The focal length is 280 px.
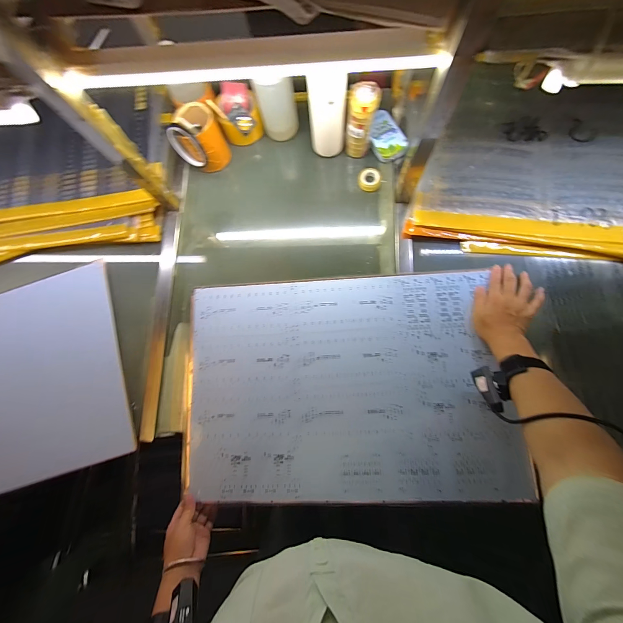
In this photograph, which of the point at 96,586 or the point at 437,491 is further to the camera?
the point at 96,586

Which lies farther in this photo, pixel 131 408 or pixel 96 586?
pixel 96 586

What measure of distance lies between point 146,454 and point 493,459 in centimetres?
110.9

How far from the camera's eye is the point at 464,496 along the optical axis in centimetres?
48.3

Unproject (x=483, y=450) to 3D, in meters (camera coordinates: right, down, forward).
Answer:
(0.305, 0.247, 0.498)

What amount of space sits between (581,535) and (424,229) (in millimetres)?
494

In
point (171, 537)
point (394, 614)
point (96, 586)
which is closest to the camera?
point (394, 614)

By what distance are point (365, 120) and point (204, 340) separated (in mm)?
528

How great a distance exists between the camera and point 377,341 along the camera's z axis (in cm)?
55.0

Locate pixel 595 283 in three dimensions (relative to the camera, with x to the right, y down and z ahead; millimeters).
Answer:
(544, -53, 537)

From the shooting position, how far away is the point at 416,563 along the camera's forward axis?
0.283 m

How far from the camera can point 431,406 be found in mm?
519

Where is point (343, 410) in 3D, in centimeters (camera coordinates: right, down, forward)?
(6.1, 18.6, 52.8)

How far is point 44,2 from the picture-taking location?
1.147 ft

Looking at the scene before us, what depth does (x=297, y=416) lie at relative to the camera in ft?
1.746

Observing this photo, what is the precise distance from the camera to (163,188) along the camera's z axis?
0.560 m

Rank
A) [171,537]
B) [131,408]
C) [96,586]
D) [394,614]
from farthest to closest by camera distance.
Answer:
[96,586] > [131,408] > [171,537] > [394,614]

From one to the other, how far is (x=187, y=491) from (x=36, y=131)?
86.8 cm

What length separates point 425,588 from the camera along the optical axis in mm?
242

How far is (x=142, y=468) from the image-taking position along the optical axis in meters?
1.023

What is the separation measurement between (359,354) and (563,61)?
470mm

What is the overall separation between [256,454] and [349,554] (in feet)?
0.855

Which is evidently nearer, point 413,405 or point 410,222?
point 413,405
